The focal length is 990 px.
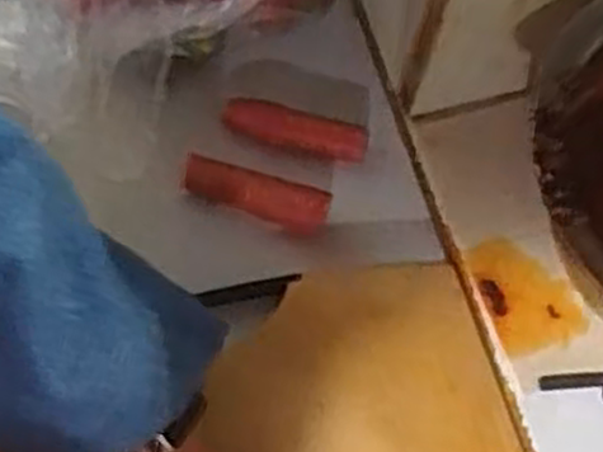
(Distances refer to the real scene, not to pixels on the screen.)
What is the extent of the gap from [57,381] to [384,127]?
0.269m

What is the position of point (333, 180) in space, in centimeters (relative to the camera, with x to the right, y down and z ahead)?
(1.9, -2.7, 59.1)

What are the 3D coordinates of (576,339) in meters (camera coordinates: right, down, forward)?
(0.148, 0.061, 0.544)

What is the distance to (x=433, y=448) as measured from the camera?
1.698 ft

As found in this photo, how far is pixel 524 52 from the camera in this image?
556mm

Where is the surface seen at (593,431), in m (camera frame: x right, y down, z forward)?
(0.152, 0.107, 0.529)

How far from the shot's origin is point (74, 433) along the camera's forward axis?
42.7cm

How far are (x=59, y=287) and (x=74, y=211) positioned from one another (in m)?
0.040

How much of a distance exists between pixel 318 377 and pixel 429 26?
193 mm

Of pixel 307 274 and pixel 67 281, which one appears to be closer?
pixel 67 281

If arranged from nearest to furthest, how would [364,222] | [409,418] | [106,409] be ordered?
[106,409]
[409,418]
[364,222]

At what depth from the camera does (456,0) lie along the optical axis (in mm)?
485

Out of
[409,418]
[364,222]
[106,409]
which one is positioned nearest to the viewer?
[106,409]

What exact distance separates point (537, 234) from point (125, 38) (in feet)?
0.836

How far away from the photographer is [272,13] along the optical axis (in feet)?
1.842

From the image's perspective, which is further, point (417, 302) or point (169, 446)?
point (417, 302)

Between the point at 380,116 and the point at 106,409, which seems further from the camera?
the point at 380,116

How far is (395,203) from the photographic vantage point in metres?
0.589

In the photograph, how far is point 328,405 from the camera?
0.524 metres

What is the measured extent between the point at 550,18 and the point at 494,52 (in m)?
0.037

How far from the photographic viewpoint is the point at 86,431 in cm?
42.4

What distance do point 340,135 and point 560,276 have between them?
147 millimetres

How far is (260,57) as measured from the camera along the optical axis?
62.3 centimetres
